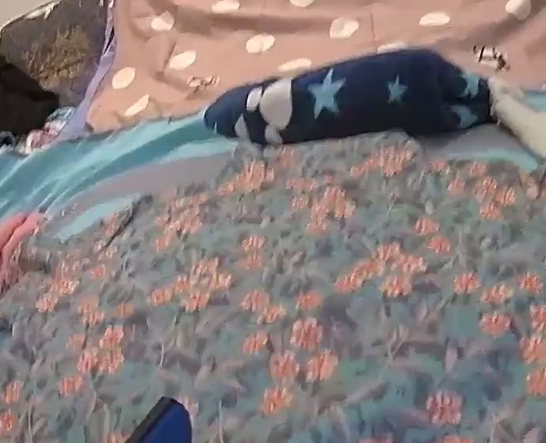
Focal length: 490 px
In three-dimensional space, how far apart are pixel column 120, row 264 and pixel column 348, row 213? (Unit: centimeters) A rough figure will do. about 20 centimeters
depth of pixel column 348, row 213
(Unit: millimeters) about 388 millimeters
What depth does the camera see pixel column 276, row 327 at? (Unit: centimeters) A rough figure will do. about 29 centimeters
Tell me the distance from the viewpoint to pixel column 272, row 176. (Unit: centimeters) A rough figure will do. about 48 centimeters
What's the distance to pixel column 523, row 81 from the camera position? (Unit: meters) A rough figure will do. about 0.81 meters
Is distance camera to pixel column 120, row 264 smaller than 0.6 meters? yes
